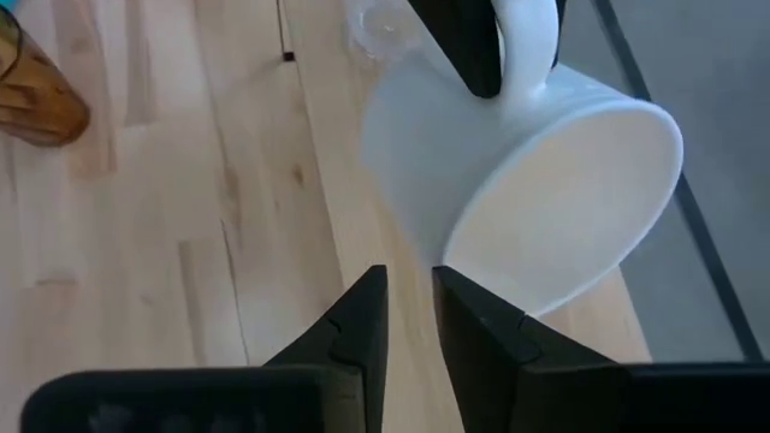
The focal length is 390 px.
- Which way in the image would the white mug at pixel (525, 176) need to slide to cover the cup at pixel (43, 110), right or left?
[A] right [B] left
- [B]
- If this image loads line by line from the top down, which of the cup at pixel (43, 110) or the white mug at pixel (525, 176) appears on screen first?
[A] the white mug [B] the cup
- [B]
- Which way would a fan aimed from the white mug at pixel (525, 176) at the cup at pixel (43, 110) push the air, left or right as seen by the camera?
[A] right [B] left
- [B]
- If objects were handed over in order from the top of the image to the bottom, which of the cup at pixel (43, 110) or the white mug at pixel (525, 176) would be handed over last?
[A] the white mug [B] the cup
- [A]
